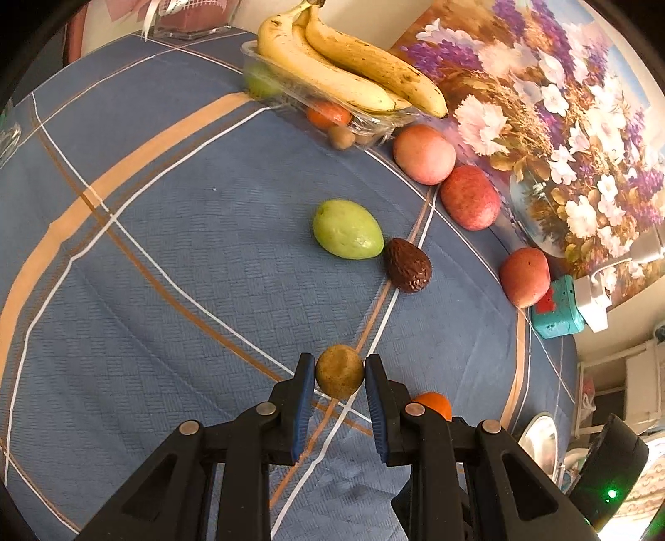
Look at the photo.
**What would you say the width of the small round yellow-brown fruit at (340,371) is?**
roughly 2.4 centimetres

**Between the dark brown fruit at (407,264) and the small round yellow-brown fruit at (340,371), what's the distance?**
roughly 10.4 centimetres

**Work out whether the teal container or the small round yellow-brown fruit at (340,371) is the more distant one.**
the teal container

